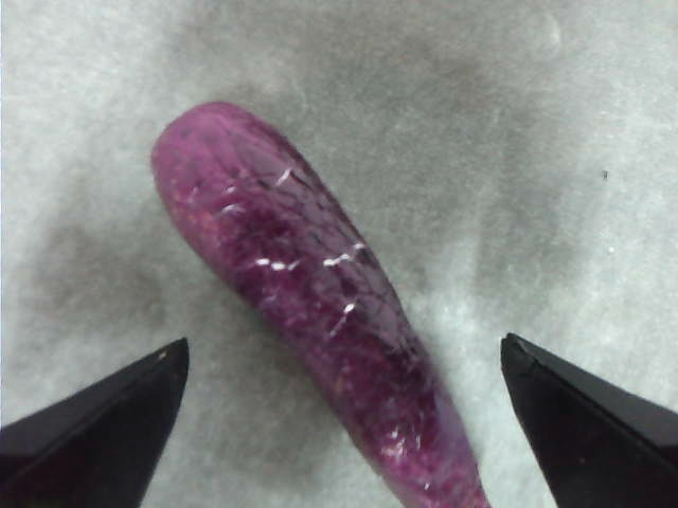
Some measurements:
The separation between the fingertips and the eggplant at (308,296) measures 0.022 metres.
